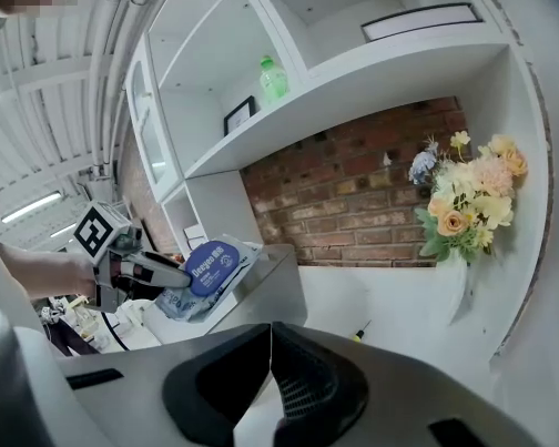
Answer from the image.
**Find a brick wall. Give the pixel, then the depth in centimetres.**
(361, 194), 49.6 centimetres

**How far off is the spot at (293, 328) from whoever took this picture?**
9.0 centimetres

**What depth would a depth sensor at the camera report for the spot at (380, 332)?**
32.7 centimetres

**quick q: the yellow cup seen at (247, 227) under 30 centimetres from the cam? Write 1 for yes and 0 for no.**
Yellow cup not found

